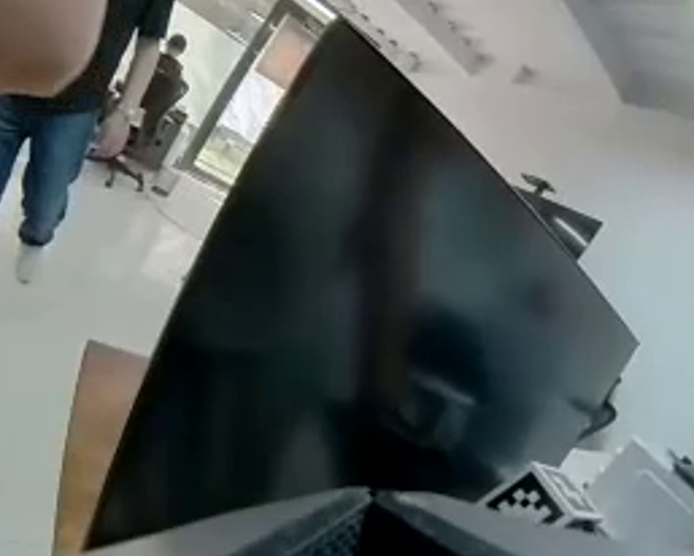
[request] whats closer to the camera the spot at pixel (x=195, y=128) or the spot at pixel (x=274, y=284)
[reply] spot at pixel (x=274, y=284)
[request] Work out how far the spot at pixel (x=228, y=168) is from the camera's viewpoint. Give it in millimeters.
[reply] 5315
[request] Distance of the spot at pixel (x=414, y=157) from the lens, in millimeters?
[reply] 206
